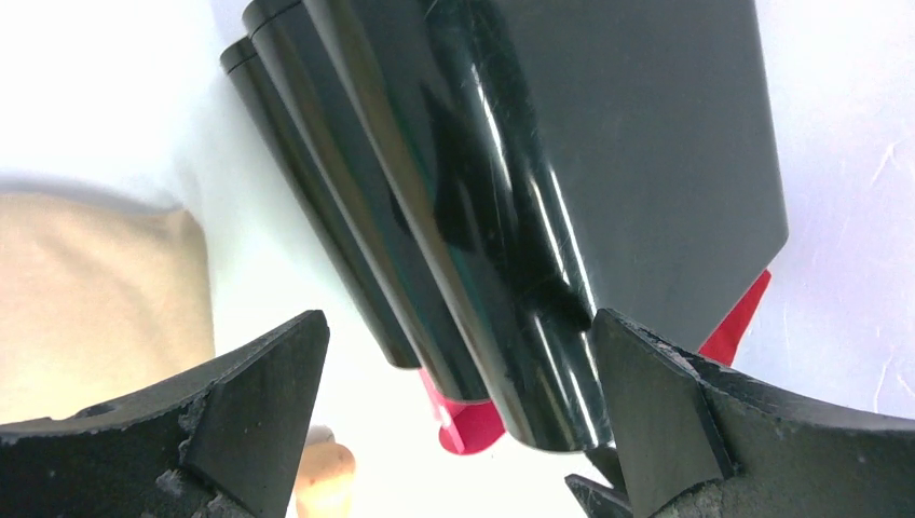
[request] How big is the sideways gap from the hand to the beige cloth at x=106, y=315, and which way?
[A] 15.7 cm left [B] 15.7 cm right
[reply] [A] 15.7 cm left
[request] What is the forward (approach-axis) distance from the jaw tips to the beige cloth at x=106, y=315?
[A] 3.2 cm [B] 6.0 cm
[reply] [A] 3.2 cm
